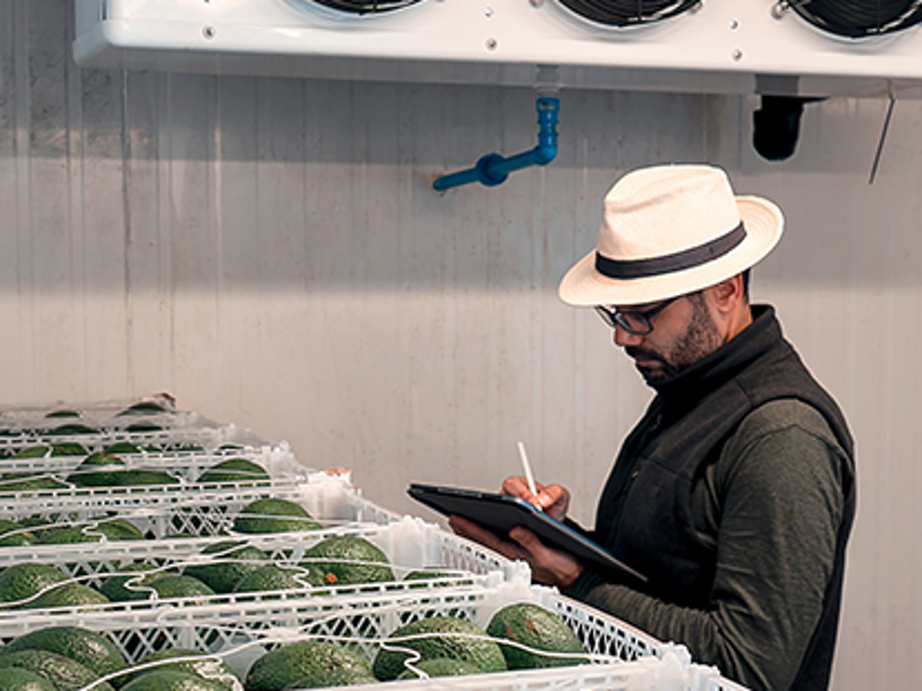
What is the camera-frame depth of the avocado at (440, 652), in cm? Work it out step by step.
Edges: (371, 664), (502, 653)
Real size parallel to the image plane: about 12.4 cm
Size in the image = sqrt((502 - 371)^2 + (664 - 653)^2) = 131 px
Focal length: about 1770 px
Distance from the camera = focal length * real size / size in the image = 1770 * 12.4 / 131 = 167.5 cm
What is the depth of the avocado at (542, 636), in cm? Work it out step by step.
Edges: (488, 634), (577, 635)
Real size parallel to the image plane: about 8.8 cm
Size in the image = sqrt((577 - 488)^2 + (635 - 634)^2) = 89 px
Distance from the camera = focal length * real size / size in the image = 1770 * 8.8 / 89 = 175.0 cm
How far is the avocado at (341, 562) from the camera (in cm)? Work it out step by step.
Edges: (299, 565), (388, 561)
Real size parallel to the image plane: about 10.3 cm
Size in the image = sqrt((388 - 299)^2 + (565 - 561)^2) = 89 px
Distance from the camera = focal length * real size / size in the image = 1770 * 10.3 / 89 = 204.8 cm
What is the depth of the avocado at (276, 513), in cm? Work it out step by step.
Edges: (233, 523), (316, 521)
Real size parallel to the image plane: about 11.1 cm
Size in the image = sqrt((316 - 233)^2 + (523 - 521)^2) = 83 px
Distance from the camera = focal length * real size / size in the image = 1770 * 11.1 / 83 = 236.7 cm
